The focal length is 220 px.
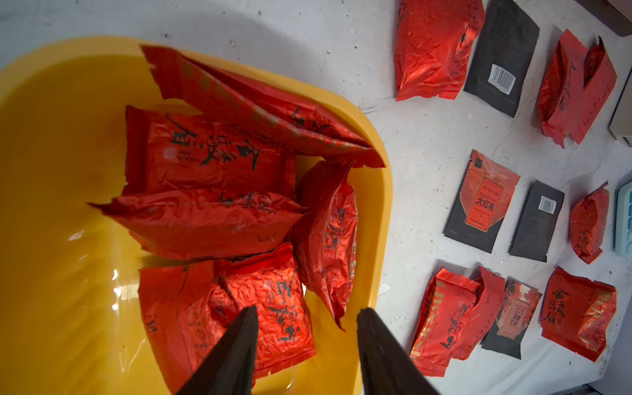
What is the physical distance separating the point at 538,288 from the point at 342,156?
0.386 metres

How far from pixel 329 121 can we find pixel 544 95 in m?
0.291

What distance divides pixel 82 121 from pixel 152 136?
0.089 feet

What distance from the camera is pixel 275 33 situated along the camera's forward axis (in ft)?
0.495

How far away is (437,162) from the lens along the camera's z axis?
0.214 metres

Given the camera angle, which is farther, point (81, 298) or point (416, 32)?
point (416, 32)

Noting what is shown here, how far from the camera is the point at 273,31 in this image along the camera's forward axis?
0.150 meters

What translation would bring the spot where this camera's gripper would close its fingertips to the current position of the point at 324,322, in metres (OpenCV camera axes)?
(0.010, 0.039, 0.070)

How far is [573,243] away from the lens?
0.307 meters

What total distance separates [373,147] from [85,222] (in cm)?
16.2

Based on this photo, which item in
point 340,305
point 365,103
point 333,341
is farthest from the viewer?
point 365,103

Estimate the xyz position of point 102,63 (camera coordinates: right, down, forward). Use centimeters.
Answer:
(-7.4, -4.4, 7.9)

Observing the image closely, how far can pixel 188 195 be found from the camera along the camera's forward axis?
105 millimetres

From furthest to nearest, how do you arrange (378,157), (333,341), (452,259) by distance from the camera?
(452,259)
(333,341)
(378,157)

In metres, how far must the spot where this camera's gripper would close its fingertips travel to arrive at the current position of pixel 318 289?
0.040

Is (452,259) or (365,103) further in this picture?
(452,259)

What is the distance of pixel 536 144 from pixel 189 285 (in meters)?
0.373

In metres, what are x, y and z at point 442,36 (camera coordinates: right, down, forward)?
(0.095, -0.107, 0.160)

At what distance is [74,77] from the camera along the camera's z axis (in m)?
0.081

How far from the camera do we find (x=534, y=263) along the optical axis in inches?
11.68

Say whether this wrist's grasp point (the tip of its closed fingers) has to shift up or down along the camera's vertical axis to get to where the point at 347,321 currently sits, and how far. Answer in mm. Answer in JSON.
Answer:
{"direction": "down", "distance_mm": 25}

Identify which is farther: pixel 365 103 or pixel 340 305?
pixel 365 103

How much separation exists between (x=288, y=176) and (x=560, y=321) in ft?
1.377

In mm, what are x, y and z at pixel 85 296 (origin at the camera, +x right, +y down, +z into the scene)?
(-130, 55, 128)

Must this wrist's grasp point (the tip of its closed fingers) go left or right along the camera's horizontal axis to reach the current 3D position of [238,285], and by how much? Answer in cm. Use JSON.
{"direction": "left", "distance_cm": 4.5}

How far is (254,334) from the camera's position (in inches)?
3.66

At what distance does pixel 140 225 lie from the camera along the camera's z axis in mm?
96
